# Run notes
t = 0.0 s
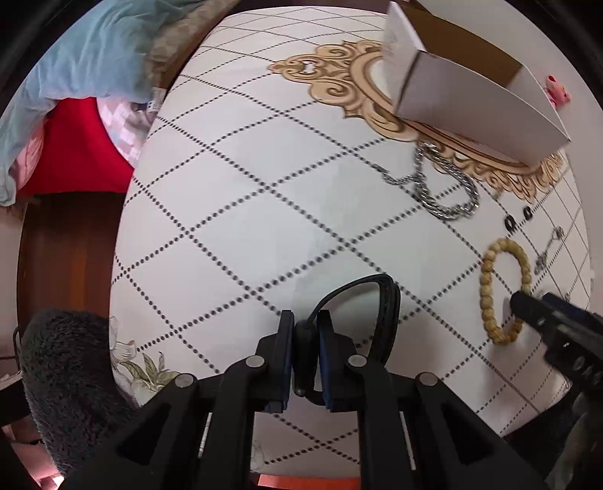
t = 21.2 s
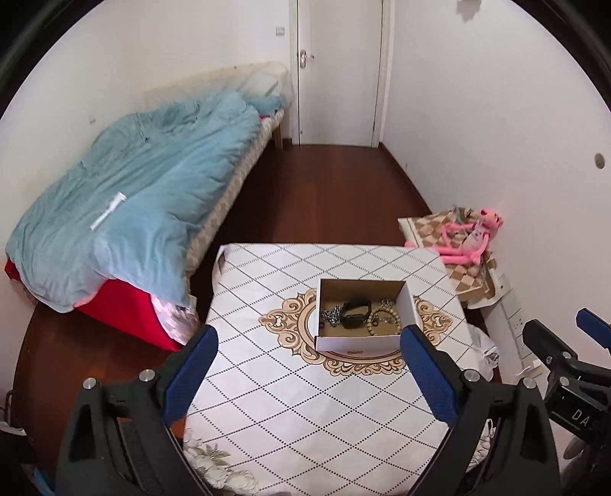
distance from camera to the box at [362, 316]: 425 mm.
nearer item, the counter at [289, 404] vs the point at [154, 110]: The counter at [289, 404].
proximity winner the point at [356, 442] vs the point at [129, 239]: The point at [356, 442].
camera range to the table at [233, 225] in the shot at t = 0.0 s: 142 mm.
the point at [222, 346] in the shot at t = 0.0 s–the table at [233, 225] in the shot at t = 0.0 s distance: 77 mm.
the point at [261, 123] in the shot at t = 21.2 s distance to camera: 1276 mm.
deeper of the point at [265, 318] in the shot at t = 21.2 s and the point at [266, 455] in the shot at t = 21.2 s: The point at [265, 318] in the shot at t = 21.2 s.
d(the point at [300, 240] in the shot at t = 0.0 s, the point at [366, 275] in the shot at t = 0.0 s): 45 mm.
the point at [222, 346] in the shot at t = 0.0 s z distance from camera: 131 mm.
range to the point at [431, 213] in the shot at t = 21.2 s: 1352 mm.
